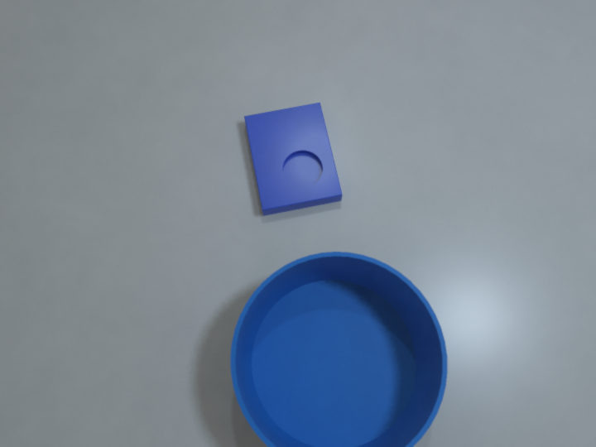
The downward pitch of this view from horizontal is 73°.
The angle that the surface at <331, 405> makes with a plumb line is 90°.
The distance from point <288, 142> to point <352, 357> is 133 millimetres.
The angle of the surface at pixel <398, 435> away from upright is 7°.
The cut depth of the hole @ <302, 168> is 4 millimetres.
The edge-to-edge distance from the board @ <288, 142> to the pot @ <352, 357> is 42 millimetres.
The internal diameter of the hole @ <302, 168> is 24 millimetres.
